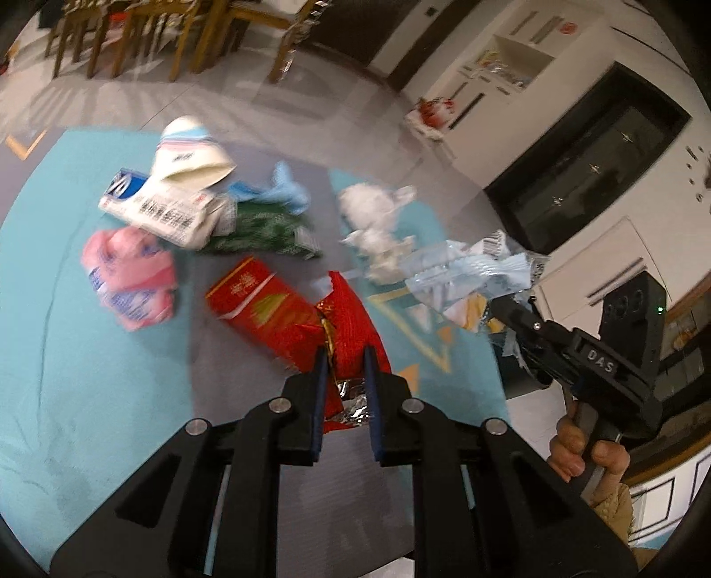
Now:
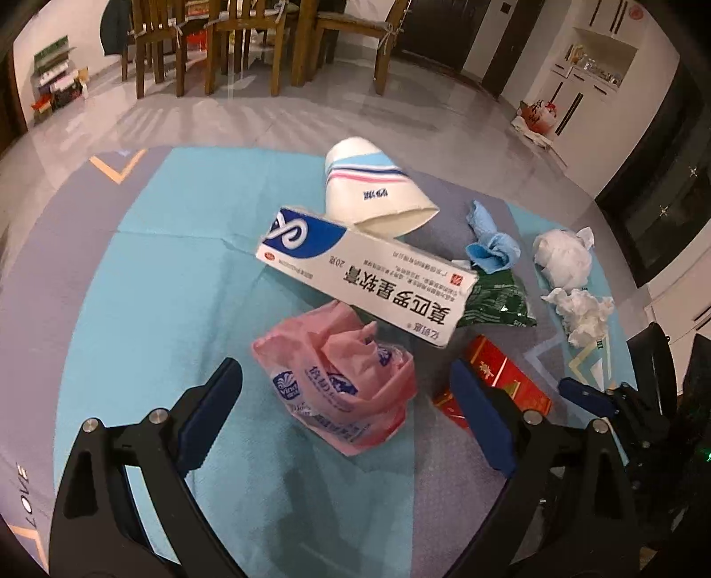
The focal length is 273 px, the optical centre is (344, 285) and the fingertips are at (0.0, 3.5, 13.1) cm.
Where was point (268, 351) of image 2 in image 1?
[89, 255]
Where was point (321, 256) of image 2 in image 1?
[132, 196]
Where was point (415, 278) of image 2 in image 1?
[177, 202]
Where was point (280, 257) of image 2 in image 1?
[113, 202]
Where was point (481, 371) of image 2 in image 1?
[241, 280]
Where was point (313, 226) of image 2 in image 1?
[133, 179]
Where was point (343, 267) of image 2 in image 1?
[141, 202]
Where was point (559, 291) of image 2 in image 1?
[359, 234]
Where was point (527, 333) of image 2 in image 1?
[314, 265]
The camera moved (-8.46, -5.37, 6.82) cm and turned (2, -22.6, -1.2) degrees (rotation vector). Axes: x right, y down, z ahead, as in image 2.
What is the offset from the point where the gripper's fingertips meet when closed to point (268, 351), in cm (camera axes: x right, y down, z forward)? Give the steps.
Same point in image 1: (89, 255)
Lens distortion: too large to triangulate
Estimated depth ≈ 12.5 cm
Right of the camera = (x - centre x) × depth / focal length = (268 - 344) × 12.5 / 273 = -3.5 cm
Down from the camera = (y - centre y) × depth / focal length = (351 - 285) × 12.5 / 273 = 3.0 cm
From the fingertips = (right, down, depth) - fingertips = (-3.5, 3.0, 12.5) - (0.0, 3.5, 13.1) = (-3.5, -0.5, -0.6) cm
Is that point where the fingertips would close? maybe
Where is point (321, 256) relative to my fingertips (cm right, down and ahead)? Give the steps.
Same point in image 1: (132, 196)
Lens distortion: too large to triangulate
Estimated depth ≈ 16.4 cm
Right of the camera = (x - centre x) × depth / focal length = (321 - 344) × 16.4 / 273 = -1.4 cm
Down from the camera = (y - centre y) × depth / focal length = (256 - 285) × 16.4 / 273 = -1.7 cm
From the fingertips = (right, down, depth) - fingertips = (-1.4, -1.7, 16.4) - (0.0, 3.5, 13.1) = (-1.4, -5.2, 3.3) cm
Is that point where the fingertips would close? no
